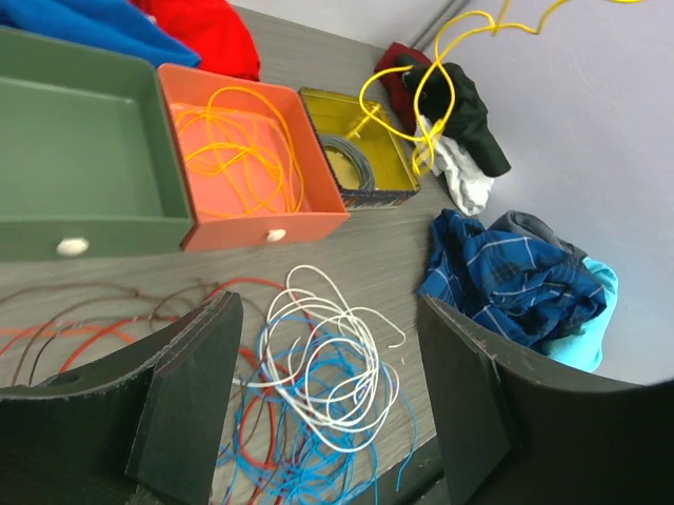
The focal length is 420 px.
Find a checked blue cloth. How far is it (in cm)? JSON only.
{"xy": [522, 288], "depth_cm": 56.7}
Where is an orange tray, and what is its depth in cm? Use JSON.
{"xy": [249, 123], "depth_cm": 55.1}
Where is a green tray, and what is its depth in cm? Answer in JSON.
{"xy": [92, 173], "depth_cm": 39.9}
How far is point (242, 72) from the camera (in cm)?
55.5
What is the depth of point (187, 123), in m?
0.49
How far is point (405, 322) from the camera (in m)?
0.56
